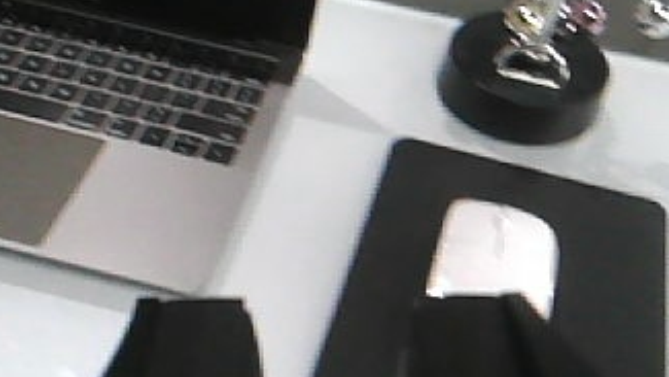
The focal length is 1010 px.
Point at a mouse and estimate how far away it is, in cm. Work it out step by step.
Location: (495, 250)
Opposite edges: (436, 243), (557, 267)
Span in pixels = √((557 − 436)² + (267 − 243)²) = 123 px
True span ≈ 6.1 cm
Depth = focal length × true span ÷ span in pixels = 1010 × 6.1 ÷ 123 = 50.1 cm
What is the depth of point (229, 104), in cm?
59.8
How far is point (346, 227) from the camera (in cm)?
54.5
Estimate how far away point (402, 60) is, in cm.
66.7
